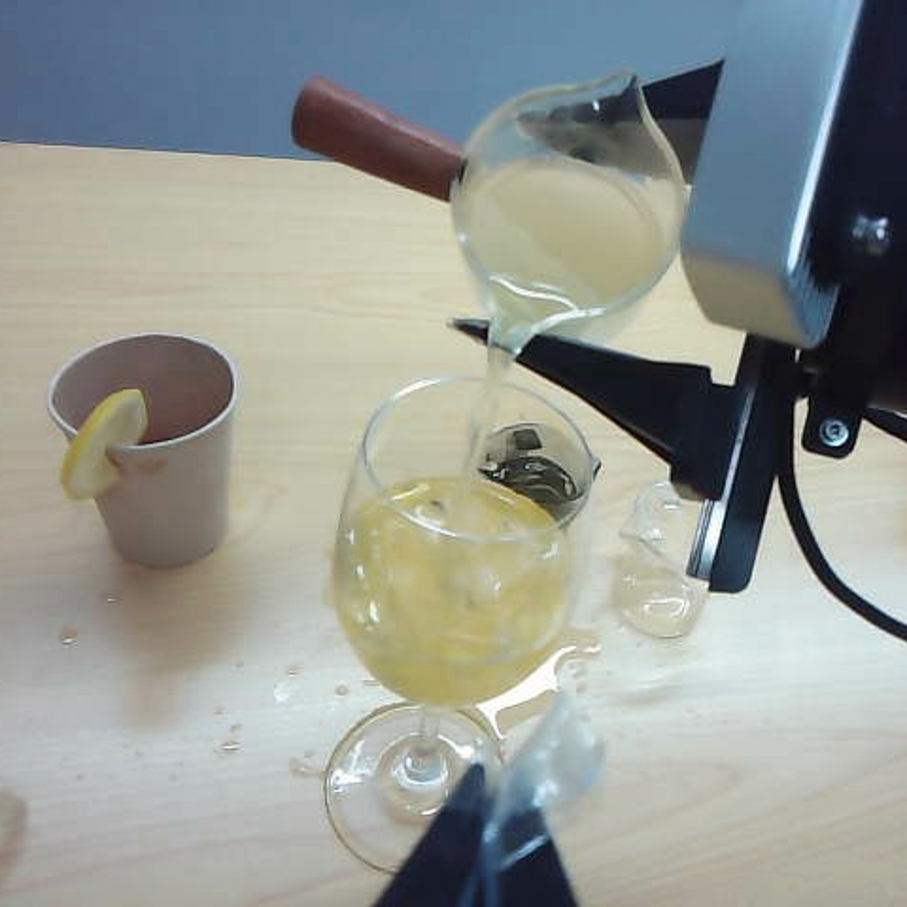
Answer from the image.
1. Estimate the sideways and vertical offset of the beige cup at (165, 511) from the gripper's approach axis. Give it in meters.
Left by 0.178 m / down by 0.130 m.
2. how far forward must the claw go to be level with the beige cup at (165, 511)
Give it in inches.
10.2 in.
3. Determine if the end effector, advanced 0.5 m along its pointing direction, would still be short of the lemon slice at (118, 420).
No.
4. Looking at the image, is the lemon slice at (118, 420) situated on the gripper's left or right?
Left.
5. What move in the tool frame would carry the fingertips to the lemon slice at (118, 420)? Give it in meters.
Left by 0.174 m / down by 0.074 m / forward by 0.238 m.
